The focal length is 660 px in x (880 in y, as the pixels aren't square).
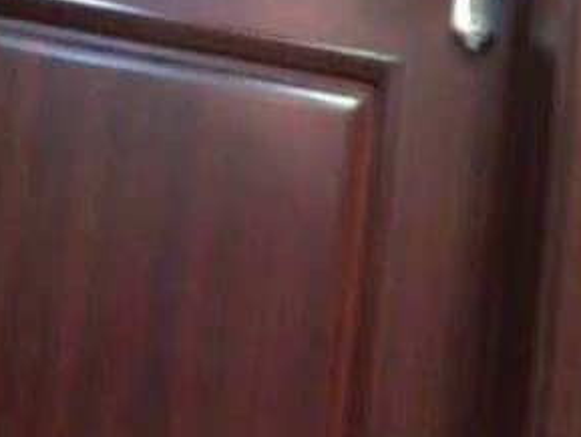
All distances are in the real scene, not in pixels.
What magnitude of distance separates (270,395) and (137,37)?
28.1cm

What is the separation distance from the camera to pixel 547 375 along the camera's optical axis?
0.538 meters

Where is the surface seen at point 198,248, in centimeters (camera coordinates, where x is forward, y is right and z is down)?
(61.6, -8.8, 2.2)

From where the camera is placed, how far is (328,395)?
615mm

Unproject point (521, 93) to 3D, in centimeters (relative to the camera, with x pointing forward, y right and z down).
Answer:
(63.7, 21.3, -8.5)

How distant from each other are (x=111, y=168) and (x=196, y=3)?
142 mm

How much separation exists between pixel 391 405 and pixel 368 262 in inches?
4.06

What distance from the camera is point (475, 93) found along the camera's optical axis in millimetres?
661

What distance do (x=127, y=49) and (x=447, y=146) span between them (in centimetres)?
31.2

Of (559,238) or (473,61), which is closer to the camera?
(559,238)

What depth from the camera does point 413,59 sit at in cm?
65.8

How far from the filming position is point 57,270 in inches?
23.56

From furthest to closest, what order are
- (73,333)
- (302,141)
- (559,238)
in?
(302,141) → (73,333) → (559,238)

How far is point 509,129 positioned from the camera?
645 millimetres

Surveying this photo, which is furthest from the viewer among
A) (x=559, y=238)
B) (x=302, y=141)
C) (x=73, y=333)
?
(x=302, y=141)

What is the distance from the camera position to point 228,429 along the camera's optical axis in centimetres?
60.2

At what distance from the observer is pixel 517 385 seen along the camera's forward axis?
56.9cm

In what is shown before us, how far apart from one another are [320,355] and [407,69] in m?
0.223

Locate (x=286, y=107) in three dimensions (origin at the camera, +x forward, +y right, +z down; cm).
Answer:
(64.1, -0.5, -7.7)

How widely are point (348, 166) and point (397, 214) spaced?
5.7 cm

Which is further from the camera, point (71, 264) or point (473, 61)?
point (473, 61)

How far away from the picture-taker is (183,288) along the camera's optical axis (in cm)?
61.1
